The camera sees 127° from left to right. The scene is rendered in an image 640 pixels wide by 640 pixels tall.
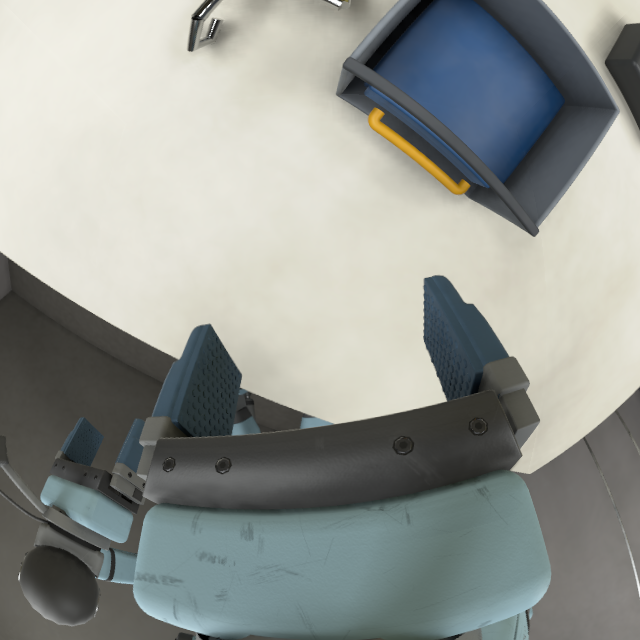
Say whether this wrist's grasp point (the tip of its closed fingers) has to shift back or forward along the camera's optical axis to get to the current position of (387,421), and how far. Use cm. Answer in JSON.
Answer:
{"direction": "back", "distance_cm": 6.8}

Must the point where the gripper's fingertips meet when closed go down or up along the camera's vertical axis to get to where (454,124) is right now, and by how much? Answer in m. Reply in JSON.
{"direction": "up", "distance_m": 0.163}

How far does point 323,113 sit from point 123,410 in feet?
6.138

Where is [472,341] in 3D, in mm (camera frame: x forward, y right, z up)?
(81, 48, -7)

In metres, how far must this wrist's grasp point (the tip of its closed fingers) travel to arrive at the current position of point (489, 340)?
0.073

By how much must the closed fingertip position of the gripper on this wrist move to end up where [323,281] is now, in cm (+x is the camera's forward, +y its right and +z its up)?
(20.7, 0.3, 5.1)

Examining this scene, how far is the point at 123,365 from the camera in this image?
1637 millimetres

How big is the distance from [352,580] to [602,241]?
1.691 ft

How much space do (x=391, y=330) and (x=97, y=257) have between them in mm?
425

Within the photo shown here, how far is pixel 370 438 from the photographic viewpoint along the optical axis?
61mm

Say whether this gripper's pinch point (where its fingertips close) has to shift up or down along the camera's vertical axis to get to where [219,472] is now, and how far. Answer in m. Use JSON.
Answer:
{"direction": "down", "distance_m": 0.031}

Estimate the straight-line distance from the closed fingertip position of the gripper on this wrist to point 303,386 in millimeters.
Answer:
333

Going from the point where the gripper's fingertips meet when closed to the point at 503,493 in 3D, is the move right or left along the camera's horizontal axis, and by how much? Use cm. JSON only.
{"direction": "right", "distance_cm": 3.5}

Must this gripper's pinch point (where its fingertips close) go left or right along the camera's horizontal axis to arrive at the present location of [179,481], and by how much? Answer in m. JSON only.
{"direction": "left", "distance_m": 0.037}

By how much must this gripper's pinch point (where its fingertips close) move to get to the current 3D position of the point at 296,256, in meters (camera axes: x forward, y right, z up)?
(0.189, -0.027, 0.078)

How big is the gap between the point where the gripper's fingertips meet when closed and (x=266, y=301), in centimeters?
23.6

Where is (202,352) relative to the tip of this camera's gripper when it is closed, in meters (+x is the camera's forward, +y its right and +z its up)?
(-0.018, -0.050, -0.008)

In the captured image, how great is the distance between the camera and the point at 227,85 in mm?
207

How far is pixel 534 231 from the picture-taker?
168mm

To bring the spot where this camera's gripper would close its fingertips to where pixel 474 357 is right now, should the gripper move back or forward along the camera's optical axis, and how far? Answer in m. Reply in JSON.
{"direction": "back", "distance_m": 0.054}
